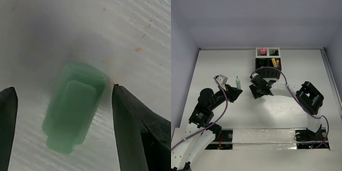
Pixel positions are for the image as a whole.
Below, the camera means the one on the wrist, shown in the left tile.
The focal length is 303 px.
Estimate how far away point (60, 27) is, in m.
0.153
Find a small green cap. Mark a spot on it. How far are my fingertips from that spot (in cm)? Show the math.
Where the fingertips would meet: pixel (64, 93), depth ≈ 14.9 cm
Small green cap: pixel (73, 106), depth ≈ 15.9 cm
Ahead = object depth - fingertip depth = 15.9 - 14.9 = 1.0 cm
Right of the fingertips ≈ 0.5 cm
Down from the fingertips ≈ 0.8 cm
Total distance = sqrt(ahead^2 + right^2 + down^2) = sqrt(1.0^2 + 0.5^2 + 0.8^2) = 1.4 cm
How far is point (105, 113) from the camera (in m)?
0.166
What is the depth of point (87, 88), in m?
0.156
